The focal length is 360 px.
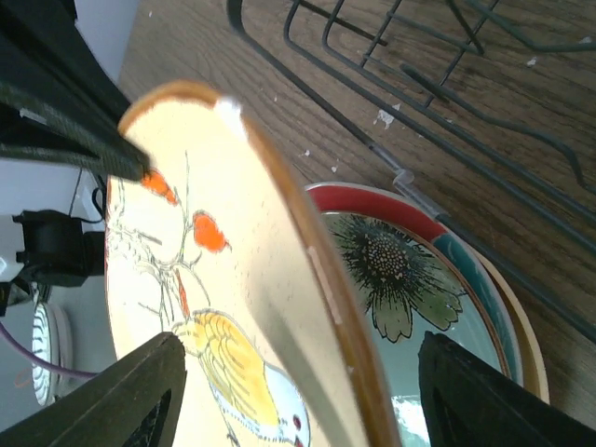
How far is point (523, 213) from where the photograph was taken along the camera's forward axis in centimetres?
19.9

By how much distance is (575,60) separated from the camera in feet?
0.606

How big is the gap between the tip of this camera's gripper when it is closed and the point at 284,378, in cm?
1.1

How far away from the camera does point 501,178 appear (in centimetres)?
20.4

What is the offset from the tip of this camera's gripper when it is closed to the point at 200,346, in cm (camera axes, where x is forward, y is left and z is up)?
(5.0, 4.0, -1.5)

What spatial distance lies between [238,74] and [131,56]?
0.297 m

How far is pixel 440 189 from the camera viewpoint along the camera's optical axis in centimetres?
23.1

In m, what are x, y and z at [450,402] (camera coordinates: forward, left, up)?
(0.077, -0.033, -0.038)

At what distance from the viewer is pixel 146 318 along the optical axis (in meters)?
0.184

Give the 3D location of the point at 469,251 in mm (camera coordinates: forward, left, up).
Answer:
(188, -90, -15)

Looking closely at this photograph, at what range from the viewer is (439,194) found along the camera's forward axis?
23.2 cm

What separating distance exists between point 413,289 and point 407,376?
0.053 metres

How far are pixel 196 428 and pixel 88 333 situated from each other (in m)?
0.636

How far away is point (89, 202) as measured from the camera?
26.70 inches

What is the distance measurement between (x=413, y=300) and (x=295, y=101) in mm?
200

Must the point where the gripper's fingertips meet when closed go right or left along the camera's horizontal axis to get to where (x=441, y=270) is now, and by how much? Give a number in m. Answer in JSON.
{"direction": "right", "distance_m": 0.074}

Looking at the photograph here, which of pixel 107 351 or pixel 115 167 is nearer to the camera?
pixel 115 167

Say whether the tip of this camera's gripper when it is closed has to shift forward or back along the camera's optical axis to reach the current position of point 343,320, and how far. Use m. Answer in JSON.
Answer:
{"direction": "back", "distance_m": 0.040}

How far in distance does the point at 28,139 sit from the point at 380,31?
0.228 m

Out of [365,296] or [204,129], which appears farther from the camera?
[365,296]

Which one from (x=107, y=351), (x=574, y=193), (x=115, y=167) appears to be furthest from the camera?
(x=107, y=351)

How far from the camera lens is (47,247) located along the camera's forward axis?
0.421 meters

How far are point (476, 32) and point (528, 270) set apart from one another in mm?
144

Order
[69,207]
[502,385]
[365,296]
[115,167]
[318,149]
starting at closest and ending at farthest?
[502,385], [115,167], [365,296], [318,149], [69,207]

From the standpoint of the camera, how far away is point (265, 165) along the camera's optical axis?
2.61 inches

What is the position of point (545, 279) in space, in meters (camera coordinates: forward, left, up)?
(0.191, -0.133, -0.030)
